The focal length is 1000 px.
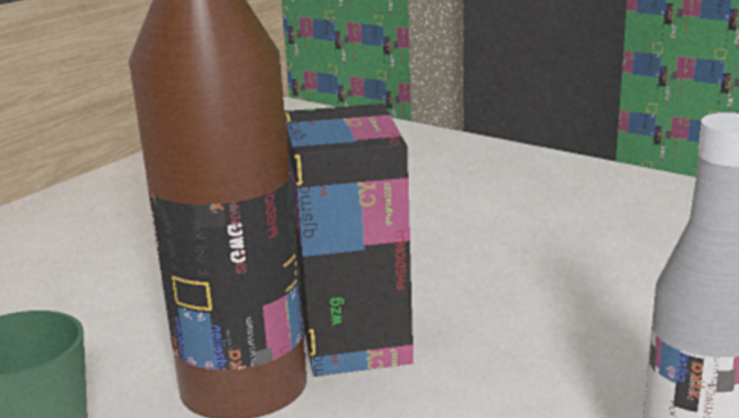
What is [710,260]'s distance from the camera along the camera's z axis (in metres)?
0.489

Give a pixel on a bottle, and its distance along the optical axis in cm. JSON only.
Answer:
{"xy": [219, 184], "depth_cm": 60.3}

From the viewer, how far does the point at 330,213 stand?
0.665 metres

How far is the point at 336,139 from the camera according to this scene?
2.193 feet

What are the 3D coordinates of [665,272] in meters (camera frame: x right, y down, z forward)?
(0.155, 0.033, 0.514)

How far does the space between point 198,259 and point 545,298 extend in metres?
0.306

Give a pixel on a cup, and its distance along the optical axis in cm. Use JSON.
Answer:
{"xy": [26, 405], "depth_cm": 57.3}

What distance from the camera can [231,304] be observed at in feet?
2.080

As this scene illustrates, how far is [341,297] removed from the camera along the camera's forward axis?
690 mm

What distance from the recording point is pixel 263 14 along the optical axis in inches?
50.27

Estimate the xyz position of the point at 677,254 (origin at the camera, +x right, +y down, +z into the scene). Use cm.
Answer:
(15.8, 2.3, 50.6)

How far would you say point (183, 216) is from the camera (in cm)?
61.4

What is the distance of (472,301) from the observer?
0.803 meters
